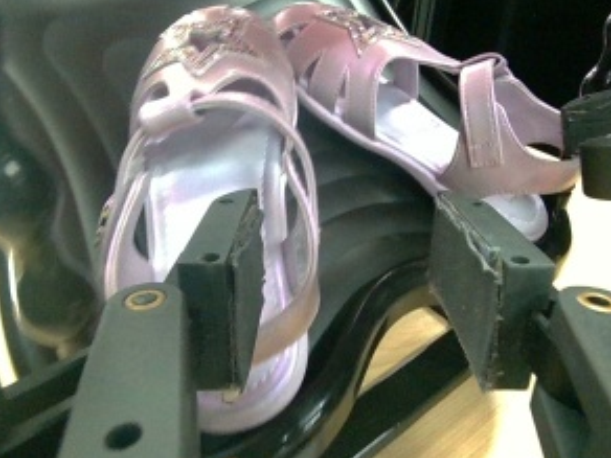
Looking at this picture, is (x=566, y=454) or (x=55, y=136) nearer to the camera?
(x=566, y=454)

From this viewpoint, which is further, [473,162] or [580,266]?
[580,266]

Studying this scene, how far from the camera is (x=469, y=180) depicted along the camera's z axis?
21.1 cm

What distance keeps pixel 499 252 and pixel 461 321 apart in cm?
1.9

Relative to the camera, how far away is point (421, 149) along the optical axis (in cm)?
22.9

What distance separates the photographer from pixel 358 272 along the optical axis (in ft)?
0.658

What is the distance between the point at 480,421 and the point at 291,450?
6.46 inches

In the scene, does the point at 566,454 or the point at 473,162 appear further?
the point at 473,162

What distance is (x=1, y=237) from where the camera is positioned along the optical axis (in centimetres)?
8.4

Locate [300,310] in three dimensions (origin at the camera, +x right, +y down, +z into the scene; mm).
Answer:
(-1, 22, 120)

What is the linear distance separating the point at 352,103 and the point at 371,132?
0.054 ft

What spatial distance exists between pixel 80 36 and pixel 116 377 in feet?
0.737

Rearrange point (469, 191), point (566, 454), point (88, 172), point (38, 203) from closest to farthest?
point (566, 454) < point (38, 203) < point (88, 172) < point (469, 191)

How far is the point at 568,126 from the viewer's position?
0.611 ft

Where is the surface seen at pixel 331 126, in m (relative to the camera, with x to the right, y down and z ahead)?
(0.013, -0.051, 0.228)

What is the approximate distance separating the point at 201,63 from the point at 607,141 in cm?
14.6

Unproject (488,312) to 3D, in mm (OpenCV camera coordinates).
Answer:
(32, 15, 79)

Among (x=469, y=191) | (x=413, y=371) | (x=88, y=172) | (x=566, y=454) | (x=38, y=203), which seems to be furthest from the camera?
(x=413, y=371)

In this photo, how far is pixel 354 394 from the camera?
0.169 meters

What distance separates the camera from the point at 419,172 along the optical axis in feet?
0.731

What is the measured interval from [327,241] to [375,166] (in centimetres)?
5.4

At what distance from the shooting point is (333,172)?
8.99 inches

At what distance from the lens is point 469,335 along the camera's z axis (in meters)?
0.086
